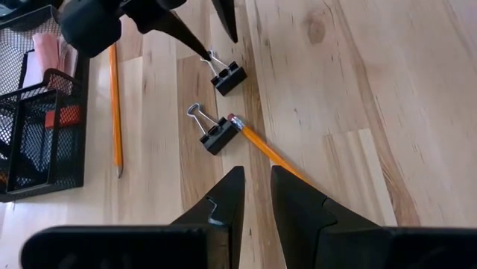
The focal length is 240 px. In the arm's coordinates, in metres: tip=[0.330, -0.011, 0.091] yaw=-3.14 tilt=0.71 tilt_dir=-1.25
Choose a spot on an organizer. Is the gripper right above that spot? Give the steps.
Organizer: at (37, 134)
Spot straight below the gripper: (285, 196)
Error right in the picture ≈ -0.289 m
Error up in the picture ≈ 0.077 m
Picture right, in the arm's axes = (cos(yaw), sin(yaw)) = (cos(-3.14), sin(-3.14)) = (-1.000, -0.002)
Picture up, in the arm's axes = (-sin(yaw), cos(yaw)) = (0.002, -1.000)
Move = error right * picture right + error up * picture up = -0.289 * (-1.000, -0.002) + 0.077 * (0.002, -1.000) = (0.289, -0.076) m
Goal = tip + move = (0.330, -0.011) + (0.289, -0.076) = (0.619, -0.087) m
Length of the move = sqrt(0.289^2 + (-0.076)^2) = 0.299 m
Lined up (within 0.02 m)? 0.299 >= 0.02, so no
